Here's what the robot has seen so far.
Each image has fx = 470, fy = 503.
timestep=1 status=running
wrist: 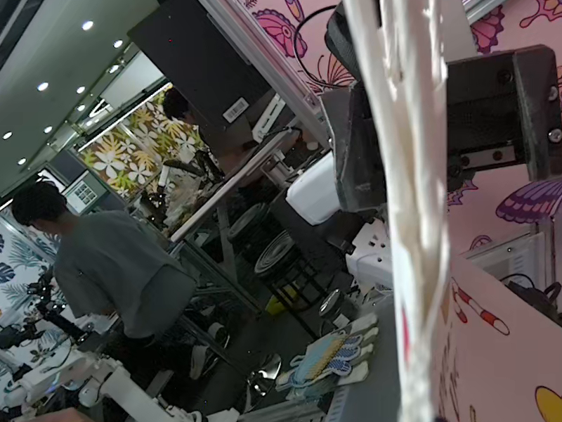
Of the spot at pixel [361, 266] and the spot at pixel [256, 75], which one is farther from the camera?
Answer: The spot at pixel [256, 75].
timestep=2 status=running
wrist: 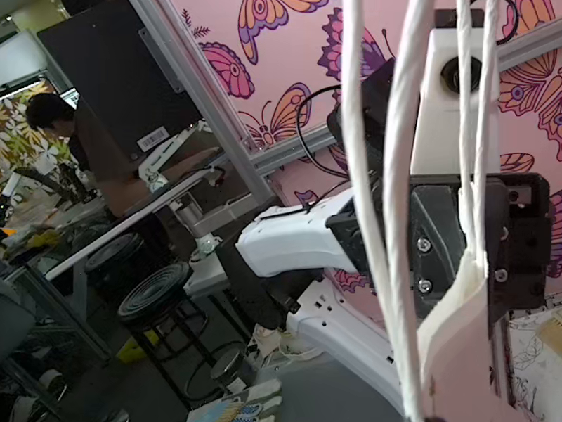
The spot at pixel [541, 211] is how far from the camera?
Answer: 0.235 m.
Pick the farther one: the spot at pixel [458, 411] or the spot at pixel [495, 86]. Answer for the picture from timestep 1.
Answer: The spot at pixel [495, 86].
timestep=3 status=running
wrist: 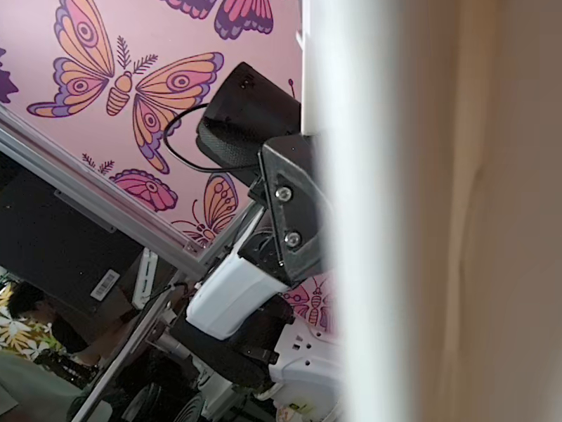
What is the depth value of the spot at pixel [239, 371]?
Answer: 0.549 m.
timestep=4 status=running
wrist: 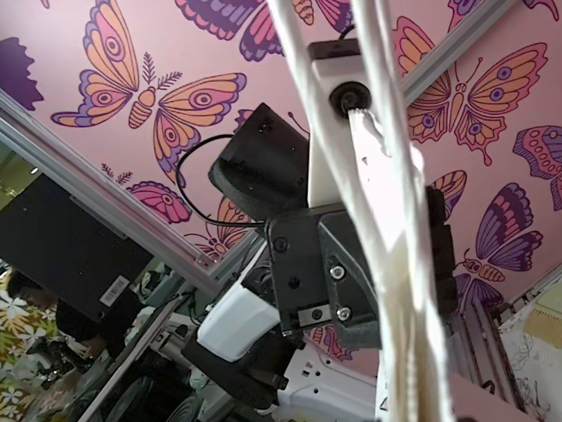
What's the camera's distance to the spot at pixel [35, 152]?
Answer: 0.815 m.
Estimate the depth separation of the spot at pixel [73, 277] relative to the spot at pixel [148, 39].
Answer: 0.222 m.
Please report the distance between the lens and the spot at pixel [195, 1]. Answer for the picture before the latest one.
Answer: 0.706 m.
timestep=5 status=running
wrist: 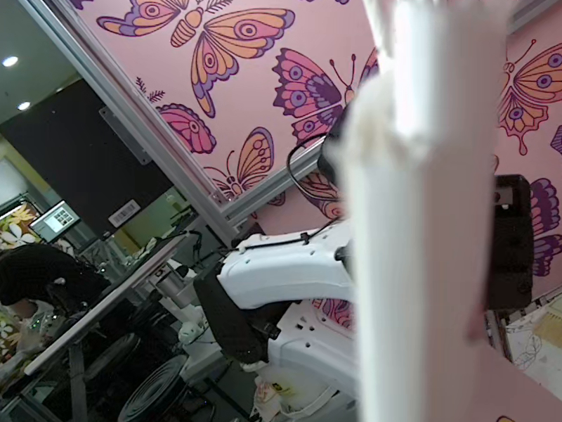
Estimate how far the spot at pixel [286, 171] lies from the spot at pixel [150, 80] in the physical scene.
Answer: 0.238 m.
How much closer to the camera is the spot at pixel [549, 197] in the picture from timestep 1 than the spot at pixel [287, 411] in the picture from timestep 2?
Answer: 0.162 m.
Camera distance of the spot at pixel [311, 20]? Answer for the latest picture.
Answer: 0.692 m.
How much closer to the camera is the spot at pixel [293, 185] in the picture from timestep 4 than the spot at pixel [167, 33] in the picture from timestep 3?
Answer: 0.411 m.
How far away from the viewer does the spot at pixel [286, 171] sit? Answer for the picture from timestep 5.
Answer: 0.780 m.
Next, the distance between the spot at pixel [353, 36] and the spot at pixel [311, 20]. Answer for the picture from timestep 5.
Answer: 0.064 m.
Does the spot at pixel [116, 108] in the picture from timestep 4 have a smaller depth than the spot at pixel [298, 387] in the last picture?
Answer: Yes.
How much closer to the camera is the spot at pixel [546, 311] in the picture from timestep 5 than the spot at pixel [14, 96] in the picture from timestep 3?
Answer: 0.127 m.
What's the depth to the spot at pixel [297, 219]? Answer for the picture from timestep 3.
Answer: 0.245 m.
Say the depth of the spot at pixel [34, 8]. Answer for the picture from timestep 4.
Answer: 0.747 m.
